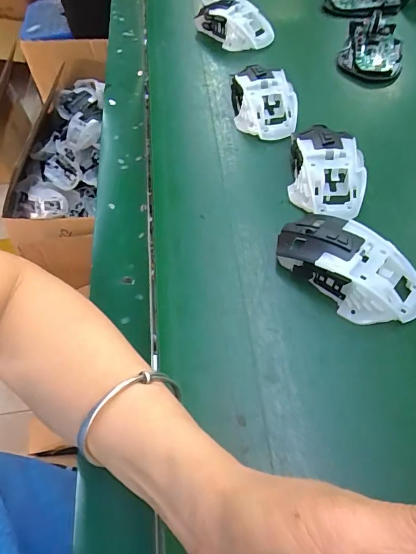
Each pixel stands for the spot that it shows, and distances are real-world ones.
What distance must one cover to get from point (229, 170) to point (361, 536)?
0.320m

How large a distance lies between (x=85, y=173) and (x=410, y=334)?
0.757 meters

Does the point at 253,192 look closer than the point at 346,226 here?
No

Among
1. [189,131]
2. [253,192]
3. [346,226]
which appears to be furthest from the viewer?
[189,131]

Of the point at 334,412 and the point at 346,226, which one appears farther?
the point at 346,226

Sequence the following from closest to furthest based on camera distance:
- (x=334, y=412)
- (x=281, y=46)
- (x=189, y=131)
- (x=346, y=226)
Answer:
(x=334, y=412)
(x=346, y=226)
(x=189, y=131)
(x=281, y=46)

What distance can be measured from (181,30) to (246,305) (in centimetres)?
45.5

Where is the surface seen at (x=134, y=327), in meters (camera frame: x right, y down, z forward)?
(-0.058, 0.040, 0.306)

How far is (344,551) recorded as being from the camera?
0.437 feet

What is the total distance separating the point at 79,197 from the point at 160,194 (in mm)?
553

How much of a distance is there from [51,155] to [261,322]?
757mm

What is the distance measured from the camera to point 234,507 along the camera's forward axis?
0.512ft

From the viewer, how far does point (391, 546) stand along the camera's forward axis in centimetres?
12.9

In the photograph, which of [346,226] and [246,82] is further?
[246,82]

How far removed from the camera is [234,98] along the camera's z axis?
42.9 centimetres

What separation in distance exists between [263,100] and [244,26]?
0.154m

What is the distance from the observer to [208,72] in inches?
18.51

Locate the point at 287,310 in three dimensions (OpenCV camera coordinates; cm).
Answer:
(6.2, 2.6, 30.2)

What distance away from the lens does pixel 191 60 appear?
49.5 cm

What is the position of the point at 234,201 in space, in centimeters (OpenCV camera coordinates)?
(2.5, -7.1, 36.3)

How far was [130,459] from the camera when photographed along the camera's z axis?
19.7cm

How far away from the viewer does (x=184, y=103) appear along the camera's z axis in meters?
0.447

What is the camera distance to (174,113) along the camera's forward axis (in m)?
0.442
